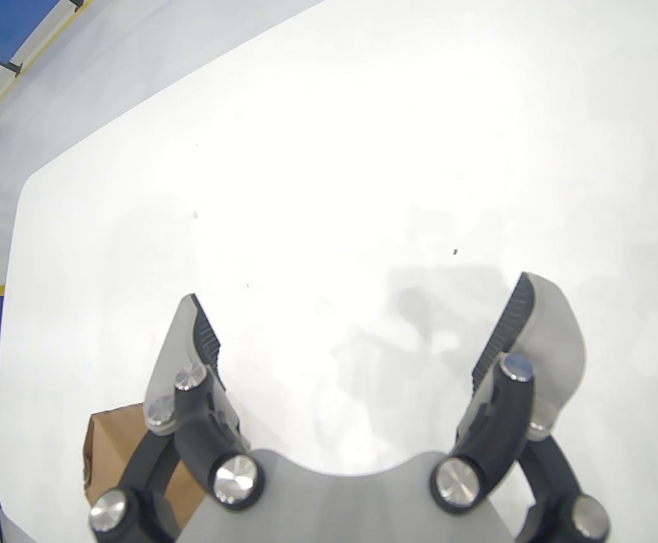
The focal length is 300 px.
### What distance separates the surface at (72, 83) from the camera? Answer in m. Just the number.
2.330

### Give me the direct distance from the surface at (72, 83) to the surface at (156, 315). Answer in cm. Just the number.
311.4

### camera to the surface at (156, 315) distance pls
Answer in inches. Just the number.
12.5

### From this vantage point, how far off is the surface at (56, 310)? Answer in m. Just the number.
0.432

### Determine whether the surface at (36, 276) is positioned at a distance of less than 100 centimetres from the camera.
yes

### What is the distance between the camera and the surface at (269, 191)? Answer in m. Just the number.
0.270

